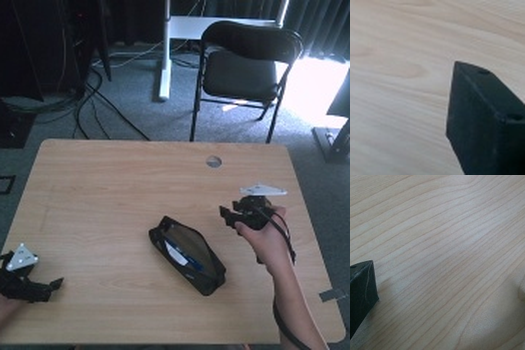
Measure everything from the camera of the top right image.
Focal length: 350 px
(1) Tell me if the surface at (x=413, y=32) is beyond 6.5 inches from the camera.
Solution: yes
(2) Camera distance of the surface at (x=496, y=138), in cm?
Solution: The depth is 8.0 centimetres.
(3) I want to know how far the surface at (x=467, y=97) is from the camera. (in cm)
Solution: That's 9.5 centimetres.
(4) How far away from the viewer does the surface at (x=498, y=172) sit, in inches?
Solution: Estimated at 3.2 inches.
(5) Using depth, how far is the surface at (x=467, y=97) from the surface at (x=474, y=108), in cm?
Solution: It comes to 0.5 centimetres.
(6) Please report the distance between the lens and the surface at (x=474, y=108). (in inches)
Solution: Roughly 3.6 inches.
